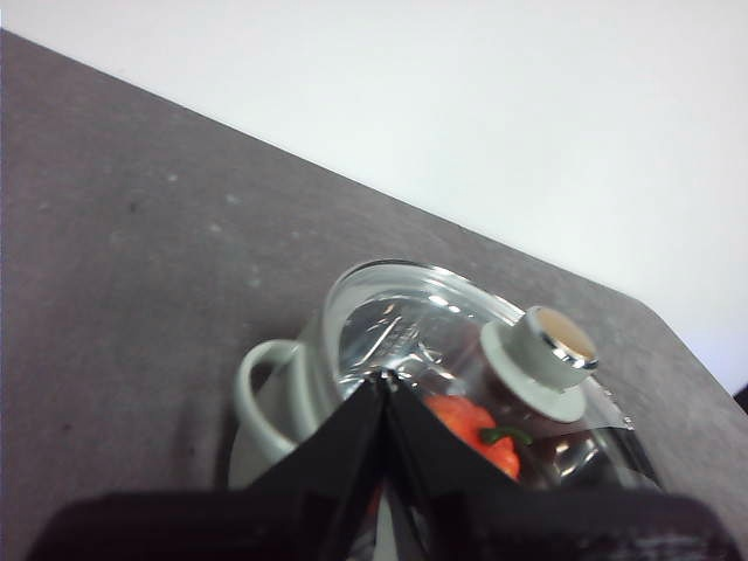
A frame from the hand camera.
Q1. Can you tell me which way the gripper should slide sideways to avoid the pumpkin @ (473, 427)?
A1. left

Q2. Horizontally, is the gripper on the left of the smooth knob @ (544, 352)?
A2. yes

